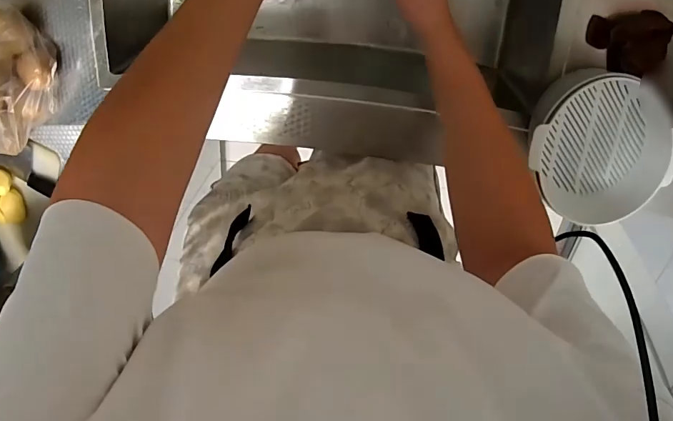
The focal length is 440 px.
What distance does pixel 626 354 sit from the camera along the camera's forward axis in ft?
0.774

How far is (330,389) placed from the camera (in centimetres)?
22.9

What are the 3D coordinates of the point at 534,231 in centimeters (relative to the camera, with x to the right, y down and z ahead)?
(20.1, 1.7, 41.7)

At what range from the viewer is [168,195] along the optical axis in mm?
317

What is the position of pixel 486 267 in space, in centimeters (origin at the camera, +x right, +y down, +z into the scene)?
(15.3, 5.5, 42.9)

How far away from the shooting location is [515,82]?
2.044 feet

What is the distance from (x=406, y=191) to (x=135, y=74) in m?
0.379

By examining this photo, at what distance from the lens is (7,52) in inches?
19.47

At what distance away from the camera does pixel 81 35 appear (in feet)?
1.828

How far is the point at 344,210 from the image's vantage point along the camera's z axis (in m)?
0.522

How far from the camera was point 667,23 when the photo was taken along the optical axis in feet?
1.445

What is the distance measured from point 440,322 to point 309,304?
0.096m

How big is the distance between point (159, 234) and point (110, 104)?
107mm

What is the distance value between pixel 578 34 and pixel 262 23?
1.716 feet

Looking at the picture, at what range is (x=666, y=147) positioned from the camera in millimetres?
518

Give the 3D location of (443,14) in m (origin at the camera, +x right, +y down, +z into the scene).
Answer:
(0.115, -0.210, 0.429)
